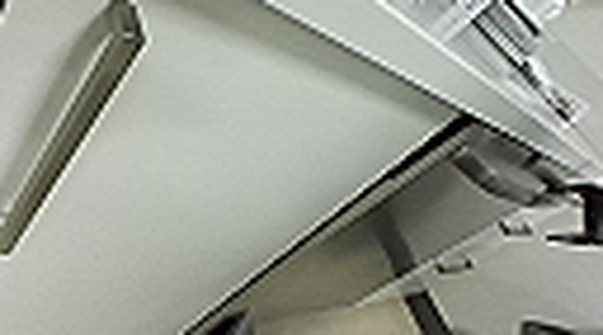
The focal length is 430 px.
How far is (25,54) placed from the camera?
259mm

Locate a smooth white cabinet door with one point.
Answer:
(209, 195)

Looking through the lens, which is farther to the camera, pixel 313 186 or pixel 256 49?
pixel 313 186

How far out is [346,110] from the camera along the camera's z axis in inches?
17.76

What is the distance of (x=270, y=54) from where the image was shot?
337mm

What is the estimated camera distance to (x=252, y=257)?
0.707 metres

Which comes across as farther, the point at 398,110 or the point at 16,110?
the point at 398,110

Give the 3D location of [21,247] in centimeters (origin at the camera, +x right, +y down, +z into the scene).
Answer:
(-27.7, 7.9, 43.5)

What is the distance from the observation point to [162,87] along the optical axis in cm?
32.5

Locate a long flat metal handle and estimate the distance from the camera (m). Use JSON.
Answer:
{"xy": [63, 125], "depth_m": 0.284}

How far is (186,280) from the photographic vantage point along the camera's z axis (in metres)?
0.688

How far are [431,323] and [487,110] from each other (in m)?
1.470

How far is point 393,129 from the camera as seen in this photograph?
52.5 centimetres

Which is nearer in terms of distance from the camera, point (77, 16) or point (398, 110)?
point (77, 16)

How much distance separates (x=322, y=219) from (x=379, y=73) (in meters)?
0.324

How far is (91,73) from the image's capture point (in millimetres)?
260

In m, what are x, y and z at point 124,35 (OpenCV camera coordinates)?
(-0.098, -0.074, 0.238)

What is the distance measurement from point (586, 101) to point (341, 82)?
1422 mm

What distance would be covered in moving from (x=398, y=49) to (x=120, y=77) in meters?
0.204
